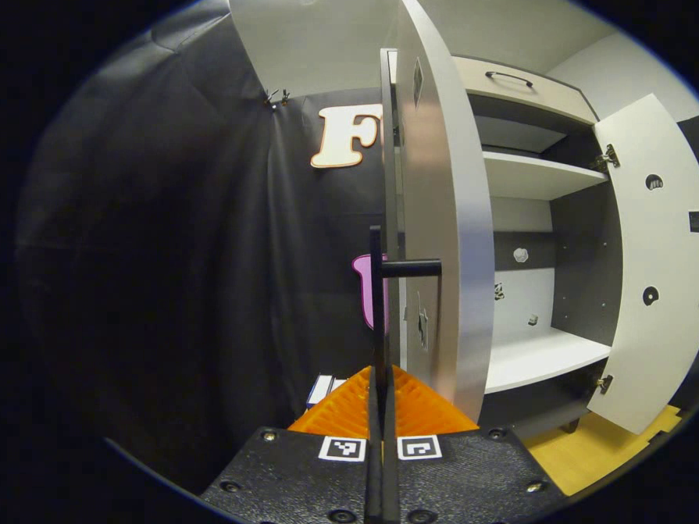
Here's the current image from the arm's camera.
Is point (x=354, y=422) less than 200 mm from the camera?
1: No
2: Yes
2: Yes
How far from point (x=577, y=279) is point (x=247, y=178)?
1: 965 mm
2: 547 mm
1: 965 mm
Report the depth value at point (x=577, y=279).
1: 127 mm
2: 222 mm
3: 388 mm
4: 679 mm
3: 388 mm
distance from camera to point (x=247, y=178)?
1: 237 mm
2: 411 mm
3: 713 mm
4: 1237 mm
3: 713 mm
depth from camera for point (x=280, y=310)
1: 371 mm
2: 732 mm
2: 732 mm
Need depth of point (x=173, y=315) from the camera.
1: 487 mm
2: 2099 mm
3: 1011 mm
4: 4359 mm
1: 487 mm
